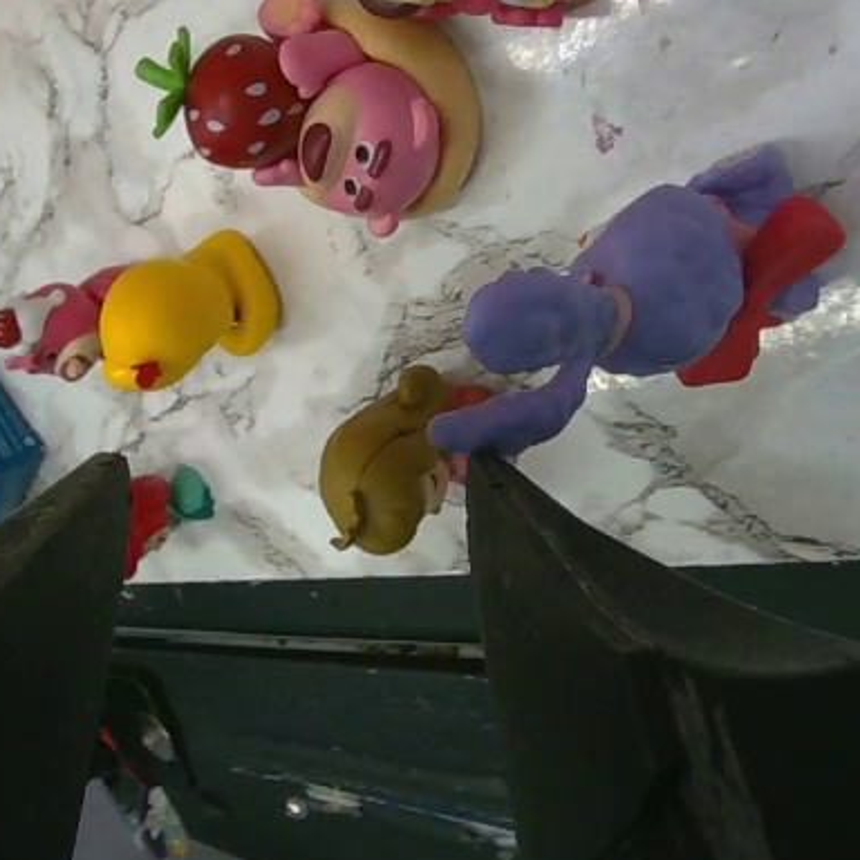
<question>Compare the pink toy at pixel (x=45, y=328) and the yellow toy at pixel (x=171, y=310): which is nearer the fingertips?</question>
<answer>the yellow toy</answer>
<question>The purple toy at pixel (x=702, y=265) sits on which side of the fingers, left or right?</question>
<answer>right</answer>
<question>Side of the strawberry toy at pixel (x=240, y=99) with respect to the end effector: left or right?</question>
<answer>left</answer>
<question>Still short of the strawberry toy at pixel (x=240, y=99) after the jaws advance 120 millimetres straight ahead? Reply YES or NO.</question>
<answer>NO</answer>
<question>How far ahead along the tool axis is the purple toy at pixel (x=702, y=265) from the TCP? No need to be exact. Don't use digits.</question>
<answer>twenty-four millimetres</answer>
